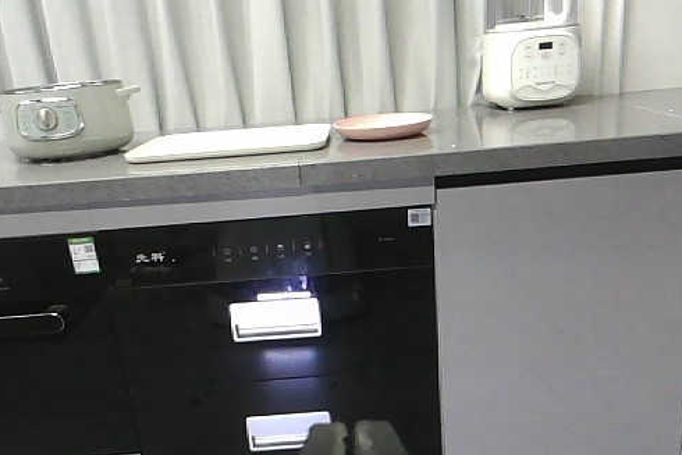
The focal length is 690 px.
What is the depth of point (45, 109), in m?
1.302
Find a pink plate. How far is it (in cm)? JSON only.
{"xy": [357, 131], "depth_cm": 130.0}
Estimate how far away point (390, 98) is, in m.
1.729
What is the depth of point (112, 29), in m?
1.654
